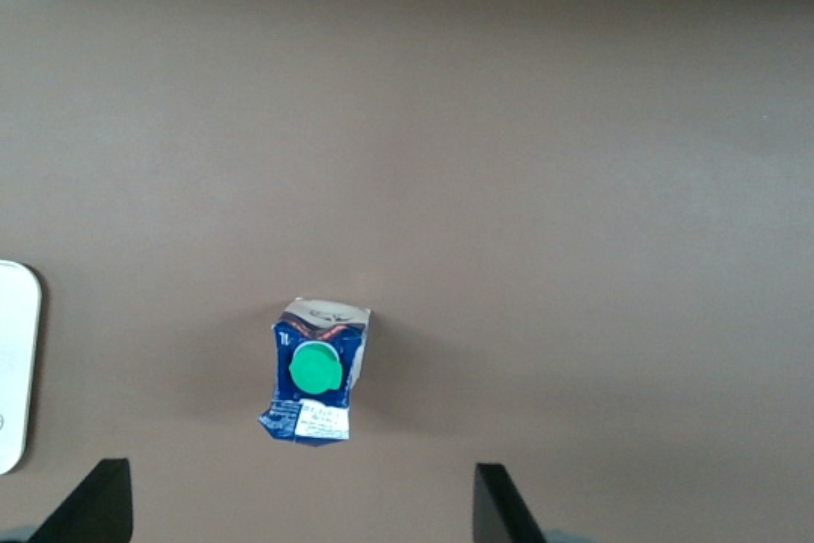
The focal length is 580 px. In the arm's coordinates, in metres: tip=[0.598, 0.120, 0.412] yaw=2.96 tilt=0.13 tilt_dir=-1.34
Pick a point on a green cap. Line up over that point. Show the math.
Green cap: pixel (315, 367)
Going straight down, the gripper lands at: (346, 355)
Offset right in the picture: about -0.021 m
Offset up in the picture: about -0.007 m
Picture right, in the arm's axes = (cos(yaw), sin(yaw)) = (cos(2.96), sin(2.96)) = (-0.984, 0.181)
Picture up, in the arm's axes = (-sin(yaw), cos(yaw)) = (-0.181, -0.984)
Move = offset right * picture right + offset up * picture up = -0.021 * (-0.984, 0.181) + (-0.007) * (-0.181, -0.984) = (0.022, 0.003) m
Target = tip + move = (0.598, 0.120) + (0.022, 0.003) = (0.620, 0.123) m
Length of the move = sqrt(0.022^2 + 0.003^2) = 0.022 m
Already lined up (within 0.02 m)? 0.022 >= 0.02, so no
